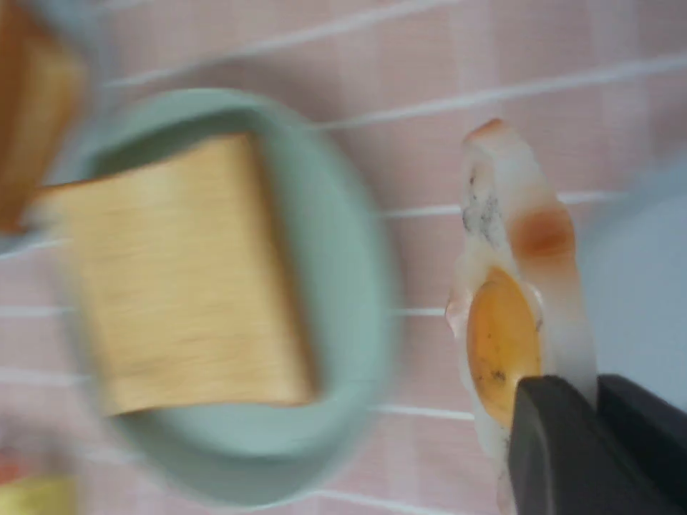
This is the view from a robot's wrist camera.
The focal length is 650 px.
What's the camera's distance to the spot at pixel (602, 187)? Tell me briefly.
230 millimeters from the camera.

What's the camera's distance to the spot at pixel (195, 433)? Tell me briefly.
320 millimeters from the camera.

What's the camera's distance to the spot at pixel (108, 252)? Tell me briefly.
281 millimeters from the camera.

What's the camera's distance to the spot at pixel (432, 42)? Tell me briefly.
261 millimeters from the camera.

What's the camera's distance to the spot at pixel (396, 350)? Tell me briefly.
267 millimeters from the camera.

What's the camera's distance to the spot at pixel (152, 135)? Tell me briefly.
316 millimeters from the camera.

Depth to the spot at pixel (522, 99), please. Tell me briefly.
Approximately 244 millimeters.

